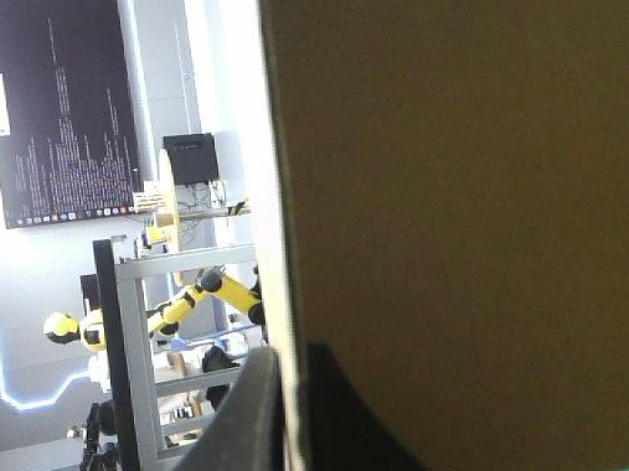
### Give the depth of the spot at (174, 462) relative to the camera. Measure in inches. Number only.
82.2

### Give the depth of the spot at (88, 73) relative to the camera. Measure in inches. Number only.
206.0

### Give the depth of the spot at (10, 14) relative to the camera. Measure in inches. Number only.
196.4

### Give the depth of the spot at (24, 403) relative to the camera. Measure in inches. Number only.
213.9

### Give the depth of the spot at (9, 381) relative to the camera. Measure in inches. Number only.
211.5

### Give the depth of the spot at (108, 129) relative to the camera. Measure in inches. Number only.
209.9

